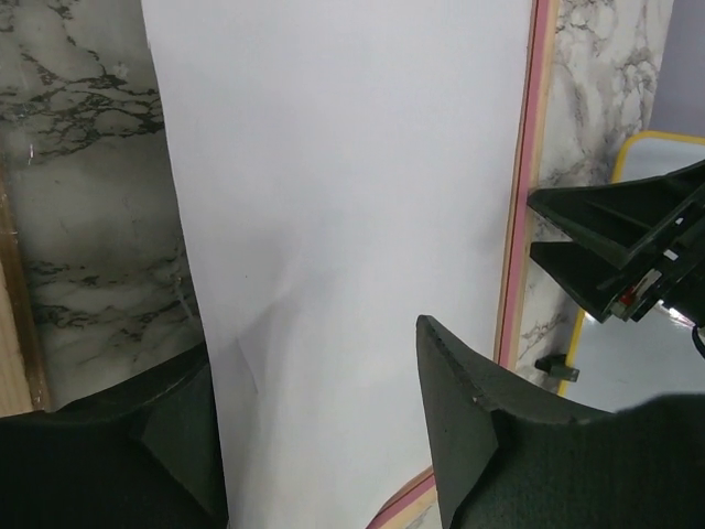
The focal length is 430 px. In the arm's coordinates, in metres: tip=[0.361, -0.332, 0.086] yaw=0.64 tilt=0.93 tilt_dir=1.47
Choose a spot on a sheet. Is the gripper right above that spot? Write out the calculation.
Sheet: at (342, 132)
Going straight down, the gripper lands at: (257, 291)
Gap right in the image: about 0.049 m
Gap up in the image: about 0.069 m
Image right, in the arm's axes = (cos(yaw), sin(yaw)) = (cos(0.64), sin(0.64)) = (0.802, 0.597)
Image up, in the arm's axes = (-sin(yaw), cos(yaw)) = (-0.597, 0.802)
Move = gap right * image right + gap up * image up = 0.049 * (0.802, 0.597) + 0.069 * (-0.597, 0.802) = (-0.002, 0.085) m
Goal = tip + move = (0.361, -0.332) + (-0.002, 0.085) = (0.359, -0.247) m
Length of the move = sqrt((-0.002)^2 + 0.085^2) = 0.085 m
Lined up (within 0.02 m)? 0.085 >= 0.02, so no
